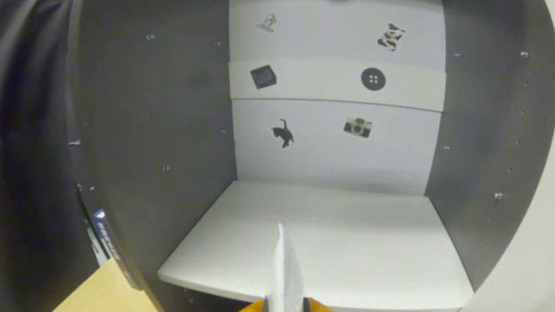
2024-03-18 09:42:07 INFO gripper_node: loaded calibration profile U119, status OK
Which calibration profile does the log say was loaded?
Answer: The log says calibration profile U119 was loaded.
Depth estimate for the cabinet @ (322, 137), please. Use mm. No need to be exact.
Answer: 438 millimeters
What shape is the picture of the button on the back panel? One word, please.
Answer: Round
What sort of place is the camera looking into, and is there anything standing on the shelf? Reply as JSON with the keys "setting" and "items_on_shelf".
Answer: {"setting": "inside of an open cabinet or shelving unit", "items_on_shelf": false}
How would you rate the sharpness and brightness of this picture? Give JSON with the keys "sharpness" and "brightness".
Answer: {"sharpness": "slightly soft", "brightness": "bright on the white surfaces"}
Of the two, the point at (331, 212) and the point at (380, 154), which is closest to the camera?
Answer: the point at (331, 212)
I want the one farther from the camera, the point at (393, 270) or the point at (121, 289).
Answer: the point at (121, 289)
